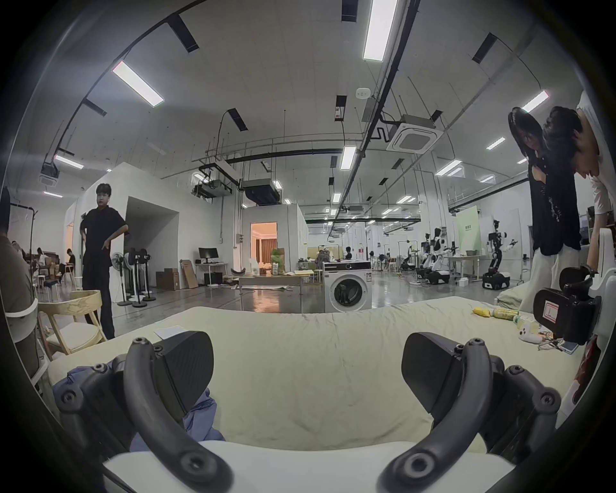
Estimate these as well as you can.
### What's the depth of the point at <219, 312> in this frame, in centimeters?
Seen from the camera, the point at <219, 312> lies at a depth of 104.5 cm.

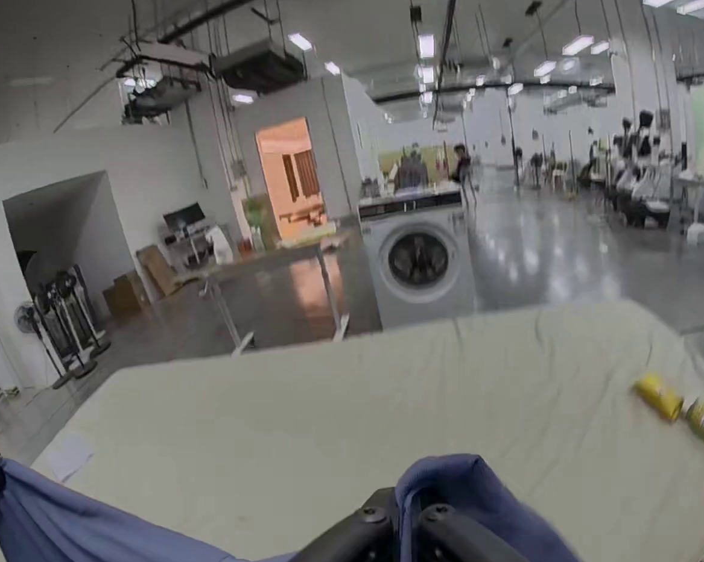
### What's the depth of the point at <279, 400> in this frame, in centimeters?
Seen from the camera, the point at <279, 400> lies at a depth of 79.6 cm.

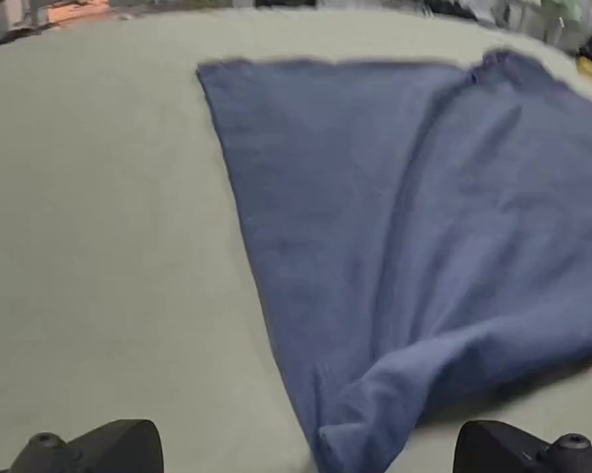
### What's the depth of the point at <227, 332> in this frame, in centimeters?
Seen from the camera, the point at <227, 332> lies at a depth of 16.3 cm.

